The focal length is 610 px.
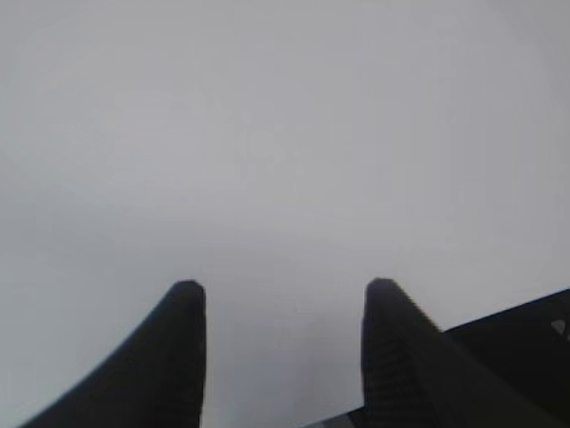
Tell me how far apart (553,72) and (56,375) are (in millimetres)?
320

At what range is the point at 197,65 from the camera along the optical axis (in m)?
0.331

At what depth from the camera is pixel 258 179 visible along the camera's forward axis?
1.099 feet

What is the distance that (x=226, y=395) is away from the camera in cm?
33.4

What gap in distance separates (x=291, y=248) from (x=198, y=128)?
0.083m

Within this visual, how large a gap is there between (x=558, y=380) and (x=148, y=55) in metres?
0.625

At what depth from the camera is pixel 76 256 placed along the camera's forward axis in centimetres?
32.5

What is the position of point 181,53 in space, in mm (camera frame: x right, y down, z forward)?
(-57, -88, 330)

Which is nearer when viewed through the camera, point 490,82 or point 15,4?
point 15,4

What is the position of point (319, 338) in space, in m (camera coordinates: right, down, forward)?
(0.018, 0.067, 0.339)

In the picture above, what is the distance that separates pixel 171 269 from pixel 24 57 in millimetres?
139

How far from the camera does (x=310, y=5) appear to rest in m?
0.337

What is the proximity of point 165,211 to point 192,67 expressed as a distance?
8.0 cm

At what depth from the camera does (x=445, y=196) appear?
1.136ft

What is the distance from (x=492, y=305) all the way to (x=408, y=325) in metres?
0.270

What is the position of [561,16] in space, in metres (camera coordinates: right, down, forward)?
(0.161, -0.115, 0.352)

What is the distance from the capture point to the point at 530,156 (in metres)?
0.351

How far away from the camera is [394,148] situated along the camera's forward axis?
34.3 centimetres

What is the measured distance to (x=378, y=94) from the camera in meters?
0.341
